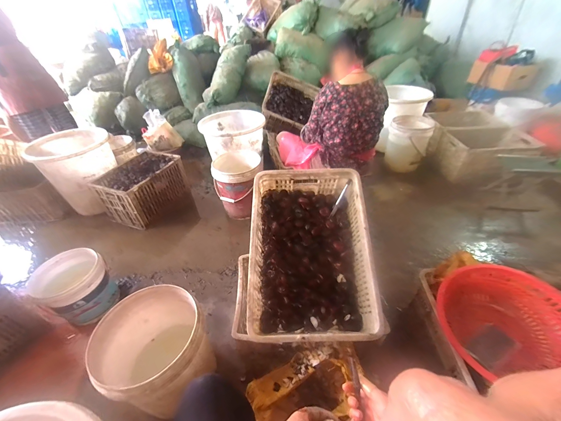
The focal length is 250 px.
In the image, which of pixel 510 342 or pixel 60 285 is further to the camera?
pixel 60 285

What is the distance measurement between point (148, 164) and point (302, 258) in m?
1.407

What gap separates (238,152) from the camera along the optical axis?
5.299ft

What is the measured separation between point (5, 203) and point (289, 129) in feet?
6.956

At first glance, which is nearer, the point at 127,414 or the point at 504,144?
the point at 127,414

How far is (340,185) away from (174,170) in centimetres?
134.1

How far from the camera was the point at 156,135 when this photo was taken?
229.2 cm

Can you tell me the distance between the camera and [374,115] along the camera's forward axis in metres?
1.242

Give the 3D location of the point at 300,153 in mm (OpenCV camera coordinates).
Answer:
(127, -357, 1525)

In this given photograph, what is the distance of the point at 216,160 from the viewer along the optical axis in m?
1.651

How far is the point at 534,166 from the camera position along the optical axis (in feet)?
4.641

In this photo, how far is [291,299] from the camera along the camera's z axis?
0.782 metres

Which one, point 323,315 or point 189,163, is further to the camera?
point 189,163

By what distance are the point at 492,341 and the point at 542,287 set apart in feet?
0.704

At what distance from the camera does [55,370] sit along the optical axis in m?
1.072

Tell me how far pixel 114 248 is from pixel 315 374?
140.4cm

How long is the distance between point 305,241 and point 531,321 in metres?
0.717

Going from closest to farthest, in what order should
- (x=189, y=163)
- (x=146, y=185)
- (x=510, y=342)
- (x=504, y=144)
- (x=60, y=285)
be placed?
1. (x=510, y=342)
2. (x=60, y=285)
3. (x=146, y=185)
4. (x=504, y=144)
5. (x=189, y=163)

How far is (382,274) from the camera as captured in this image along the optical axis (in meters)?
1.225

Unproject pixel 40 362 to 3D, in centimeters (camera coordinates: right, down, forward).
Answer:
(-103.6, 65.8, 105.9)

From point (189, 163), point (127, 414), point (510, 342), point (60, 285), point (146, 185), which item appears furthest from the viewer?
point (189, 163)

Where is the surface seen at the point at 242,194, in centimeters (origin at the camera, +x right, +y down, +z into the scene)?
(-23.8, -10.1, 153.1)

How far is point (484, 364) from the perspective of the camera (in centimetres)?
71.8
